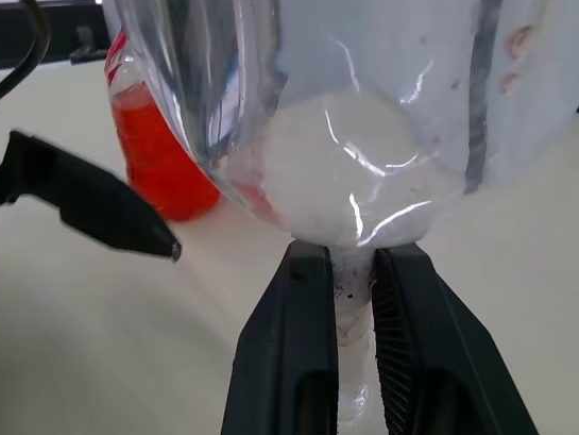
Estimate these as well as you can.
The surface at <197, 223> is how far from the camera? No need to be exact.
Around 12 inches.
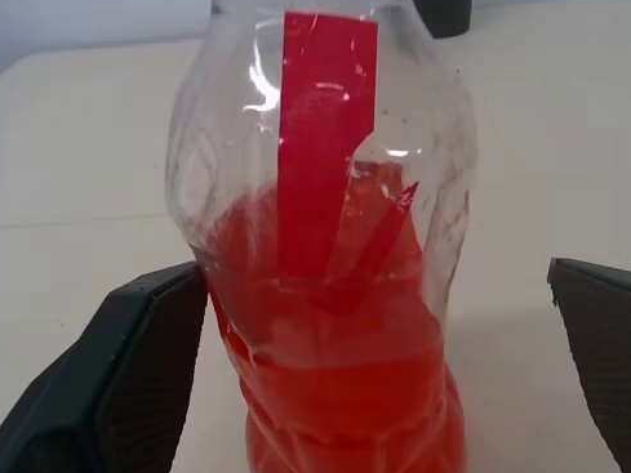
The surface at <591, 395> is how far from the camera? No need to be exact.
Around 3 inches.
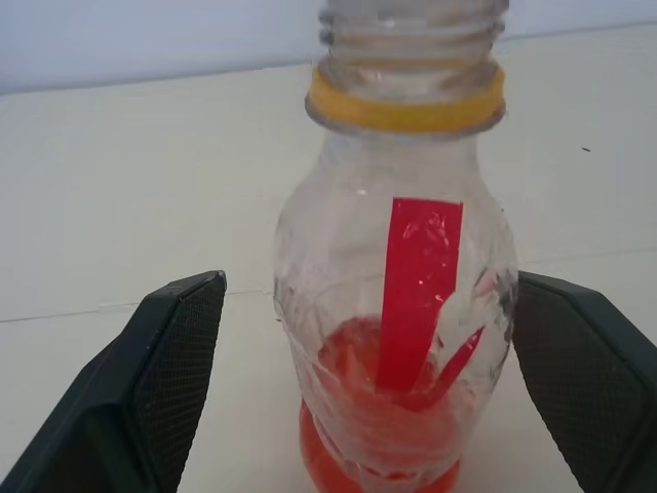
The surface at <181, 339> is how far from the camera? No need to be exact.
Around 3 inches.
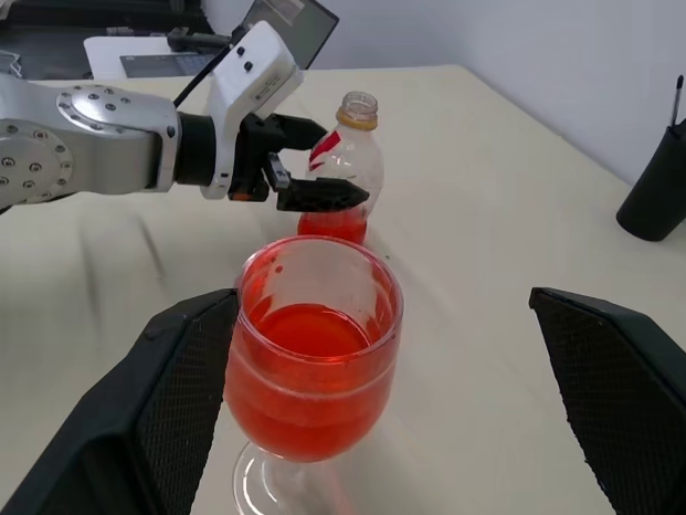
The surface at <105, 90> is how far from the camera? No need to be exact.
Around 10 inches.
